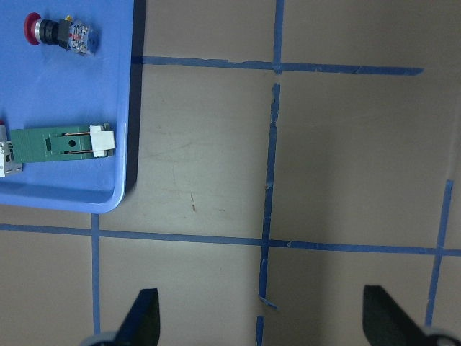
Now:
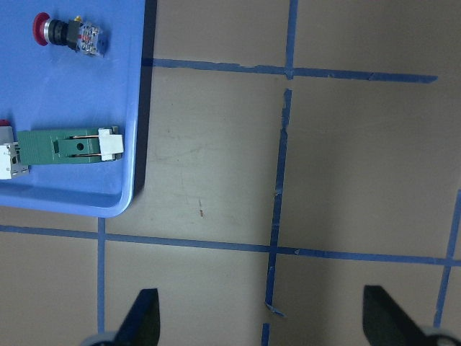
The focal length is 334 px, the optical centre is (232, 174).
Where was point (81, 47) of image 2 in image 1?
[72, 46]
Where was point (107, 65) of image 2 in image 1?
[98, 64]
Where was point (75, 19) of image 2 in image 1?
[66, 18]
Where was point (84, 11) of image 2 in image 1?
[75, 11]
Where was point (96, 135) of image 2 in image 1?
[88, 131]
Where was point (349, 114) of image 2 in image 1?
[337, 108]
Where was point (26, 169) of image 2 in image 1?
[19, 167]
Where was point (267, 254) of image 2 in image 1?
[260, 247]
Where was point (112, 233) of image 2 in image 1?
[105, 230]
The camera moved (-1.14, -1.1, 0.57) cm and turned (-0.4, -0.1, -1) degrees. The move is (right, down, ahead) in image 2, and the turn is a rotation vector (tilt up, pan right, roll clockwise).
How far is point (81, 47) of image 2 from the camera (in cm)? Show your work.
Match in image 1: (72, 46)
Lens distortion: small
With the camera's turn undone = (72, 46) rotated by (0.4, 0.1, 1) degrees = (75, 41)
Parallax in x = 75 - 81 = -6 px, too small to triangulate
Depth ~ 40.3 cm
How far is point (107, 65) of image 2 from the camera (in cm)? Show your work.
Match in image 1: (98, 64)
Lens distortion: small
With the camera's turn undone = (98, 64) rotated by (0.4, 0.1, 1) degrees = (100, 59)
Parallax in x = 100 - 107 = -7 px, too small to triangulate
Depth ~ 43.1 cm
